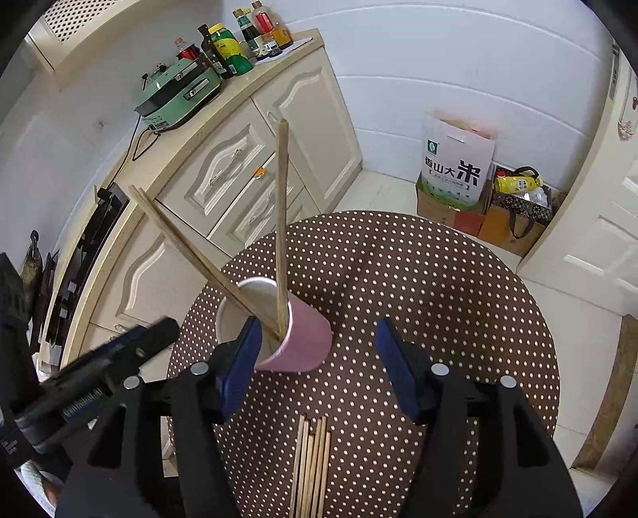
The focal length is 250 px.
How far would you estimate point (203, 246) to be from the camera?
26.99 inches

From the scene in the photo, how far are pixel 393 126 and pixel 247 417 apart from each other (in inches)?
41.73

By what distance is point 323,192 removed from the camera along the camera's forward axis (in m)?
1.073

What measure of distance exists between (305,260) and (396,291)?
128 mm

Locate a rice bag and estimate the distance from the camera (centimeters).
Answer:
[455, 159], 66.5 centimeters

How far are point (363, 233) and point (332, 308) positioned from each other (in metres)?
0.105

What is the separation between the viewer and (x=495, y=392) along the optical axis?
57 mm

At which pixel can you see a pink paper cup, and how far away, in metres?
(307, 339), 0.209 metres

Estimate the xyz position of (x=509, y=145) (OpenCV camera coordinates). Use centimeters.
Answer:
(66.5, -40.2, 59.3)

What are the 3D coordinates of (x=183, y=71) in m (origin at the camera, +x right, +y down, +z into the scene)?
(-0.384, -0.535, 0.458)

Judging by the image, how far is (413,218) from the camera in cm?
30.1

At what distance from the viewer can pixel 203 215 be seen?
64.7 centimetres

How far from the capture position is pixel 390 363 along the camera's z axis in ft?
0.317

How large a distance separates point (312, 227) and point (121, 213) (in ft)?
1.745

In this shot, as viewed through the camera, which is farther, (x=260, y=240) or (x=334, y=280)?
(x=260, y=240)

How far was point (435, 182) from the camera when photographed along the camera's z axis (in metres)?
0.810

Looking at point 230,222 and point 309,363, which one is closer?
point 309,363

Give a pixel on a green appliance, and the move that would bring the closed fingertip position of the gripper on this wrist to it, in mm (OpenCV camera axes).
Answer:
(176,96), offset (-418, -516, 377)

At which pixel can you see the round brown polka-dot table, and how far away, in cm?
[439,299], 24.7 cm

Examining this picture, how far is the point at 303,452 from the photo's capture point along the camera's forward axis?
213 millimetres

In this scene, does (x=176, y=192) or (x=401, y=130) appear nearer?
(x=176, y=192)
